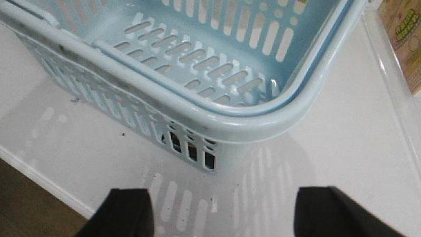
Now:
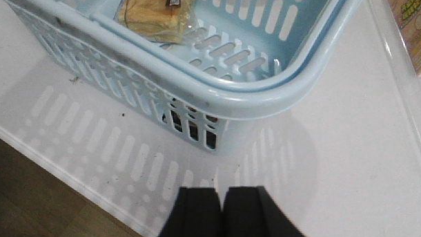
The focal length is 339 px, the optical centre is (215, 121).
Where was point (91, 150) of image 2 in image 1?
[90, 170]
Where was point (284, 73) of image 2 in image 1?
[281, 97]
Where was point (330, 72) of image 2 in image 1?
[326, 92]
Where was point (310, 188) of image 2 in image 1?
hidden
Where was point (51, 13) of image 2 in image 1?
[54, 41]
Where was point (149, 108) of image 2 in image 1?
[148, 129]
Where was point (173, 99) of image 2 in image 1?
[172, 122]
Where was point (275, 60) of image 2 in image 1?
[272, 80]
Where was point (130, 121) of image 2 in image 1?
[130, 141]
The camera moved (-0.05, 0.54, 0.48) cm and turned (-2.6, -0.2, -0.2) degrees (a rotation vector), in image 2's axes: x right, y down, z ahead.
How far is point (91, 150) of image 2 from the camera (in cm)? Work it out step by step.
Same point in image 1: (90, 170)
Lens distortion: small
With the camera's turn undone = (90, 170) rotated by (2.6, 0.2, 0.2) degrees = (92, 154)
Shift in y = 154 − 150 = 4 px, too small to triangulate
Depth ≈ 36.9 cm
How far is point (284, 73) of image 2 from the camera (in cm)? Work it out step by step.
Same point in image 1: (281, 97)
Lens distortion: small
With the camera's turn undone = (281, 97) rotated by (2.6, 0.2, 0.2) degrees = (283, 82)
Shift in y = 82 − 73 = 9 px, too small to triangulate
Depth ≈ 20.6 cm
